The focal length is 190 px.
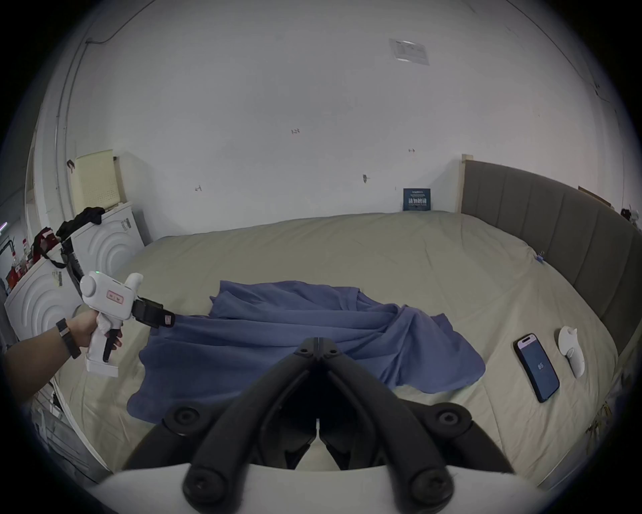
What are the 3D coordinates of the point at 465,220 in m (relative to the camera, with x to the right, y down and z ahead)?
(0.702, -0.179, 0.738)

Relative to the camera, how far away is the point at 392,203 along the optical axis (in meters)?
1.000

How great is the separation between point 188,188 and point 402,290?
4.143 feet

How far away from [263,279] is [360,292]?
10.36 inches

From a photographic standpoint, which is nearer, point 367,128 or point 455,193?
point 367,128

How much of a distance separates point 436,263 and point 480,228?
42.5 centimetres

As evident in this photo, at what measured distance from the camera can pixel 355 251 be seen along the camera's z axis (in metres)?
0.595

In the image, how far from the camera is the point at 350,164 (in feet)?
2.980

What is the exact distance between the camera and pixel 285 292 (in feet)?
1.383

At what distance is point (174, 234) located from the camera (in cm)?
110.8

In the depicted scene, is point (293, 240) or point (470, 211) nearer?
point (293, 240)

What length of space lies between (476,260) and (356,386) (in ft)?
1.989

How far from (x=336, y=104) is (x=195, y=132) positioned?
81.3 cm

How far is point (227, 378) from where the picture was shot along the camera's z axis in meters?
0.241

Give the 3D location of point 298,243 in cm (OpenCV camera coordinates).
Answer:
(-8.4, -5.0, 68.9)

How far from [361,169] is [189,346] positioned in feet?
3.321

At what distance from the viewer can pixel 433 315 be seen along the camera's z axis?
33.0cm

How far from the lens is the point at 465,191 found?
0.823m

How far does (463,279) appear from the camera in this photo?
1.307 ft

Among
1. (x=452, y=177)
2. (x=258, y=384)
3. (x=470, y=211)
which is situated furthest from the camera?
(x=452, y=177)

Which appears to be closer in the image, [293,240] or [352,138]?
[293,240]

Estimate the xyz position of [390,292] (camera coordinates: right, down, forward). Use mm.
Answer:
(157, 80, 406)

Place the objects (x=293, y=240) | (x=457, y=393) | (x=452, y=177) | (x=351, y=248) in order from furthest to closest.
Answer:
(x=452, y=177) > (x=293, y=240) > (x=351, y=248) > (x=457, y=393)
